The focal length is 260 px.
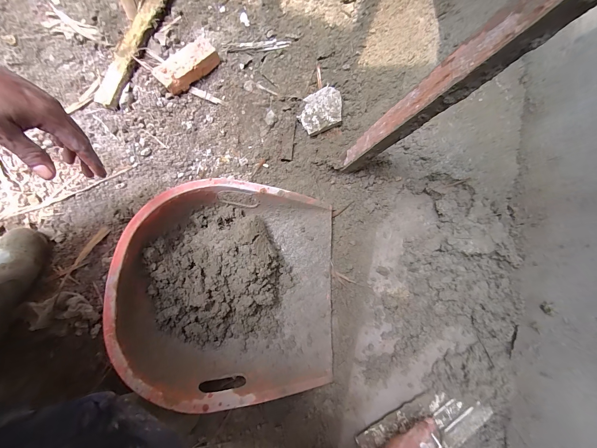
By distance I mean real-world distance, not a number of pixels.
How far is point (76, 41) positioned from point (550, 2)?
39.33 inches

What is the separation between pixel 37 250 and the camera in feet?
1.839

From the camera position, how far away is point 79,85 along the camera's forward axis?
0.683 m

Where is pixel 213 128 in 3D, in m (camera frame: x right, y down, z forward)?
(-0.229, -0.257, 0.685)

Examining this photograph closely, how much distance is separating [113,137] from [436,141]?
81.7 centimetres

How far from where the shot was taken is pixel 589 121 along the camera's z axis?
1.607 ft

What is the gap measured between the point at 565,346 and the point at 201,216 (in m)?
0.714

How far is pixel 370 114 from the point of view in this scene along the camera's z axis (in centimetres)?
68.3

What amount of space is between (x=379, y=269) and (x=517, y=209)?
336 millimetres

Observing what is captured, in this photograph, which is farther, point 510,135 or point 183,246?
point 510,135

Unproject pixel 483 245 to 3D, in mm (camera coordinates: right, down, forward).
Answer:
(407, 48, 562)

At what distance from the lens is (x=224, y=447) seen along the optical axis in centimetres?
51.8

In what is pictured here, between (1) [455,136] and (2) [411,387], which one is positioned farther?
(1) [455,136]

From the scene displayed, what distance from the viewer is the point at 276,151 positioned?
2.184 ft

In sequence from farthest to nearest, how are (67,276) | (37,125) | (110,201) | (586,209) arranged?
(110,201) > (67,276) > (586,209) > (37,125)

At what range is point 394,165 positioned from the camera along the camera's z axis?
2.090ft

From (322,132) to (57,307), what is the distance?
2.377ft

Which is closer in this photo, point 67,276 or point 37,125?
point 37,125

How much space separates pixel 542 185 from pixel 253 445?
0.817 metres

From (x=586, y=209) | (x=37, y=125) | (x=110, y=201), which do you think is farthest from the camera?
(x=110, y=201)

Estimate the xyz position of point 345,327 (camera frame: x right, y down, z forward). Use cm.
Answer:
(10.5, 22.8, 56.5)

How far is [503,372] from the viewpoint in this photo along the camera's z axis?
50.6cm

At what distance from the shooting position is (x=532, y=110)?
2.028 ft
